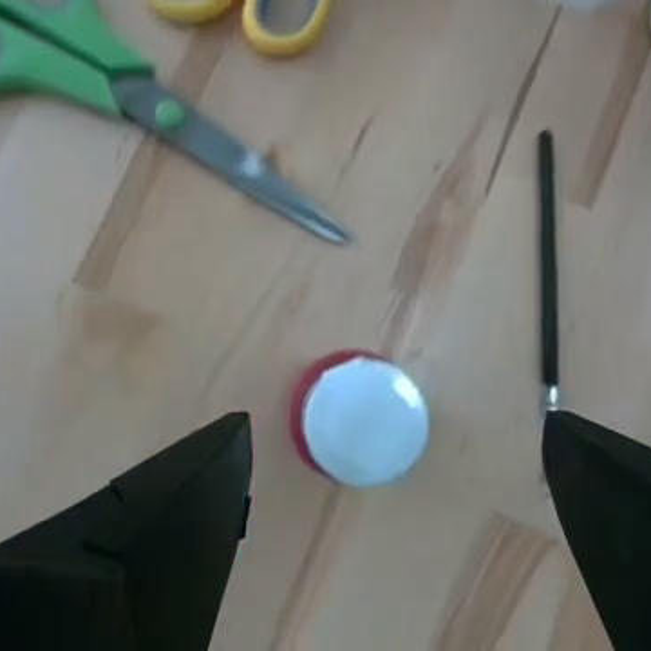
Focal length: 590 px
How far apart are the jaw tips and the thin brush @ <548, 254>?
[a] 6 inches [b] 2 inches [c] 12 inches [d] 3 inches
a

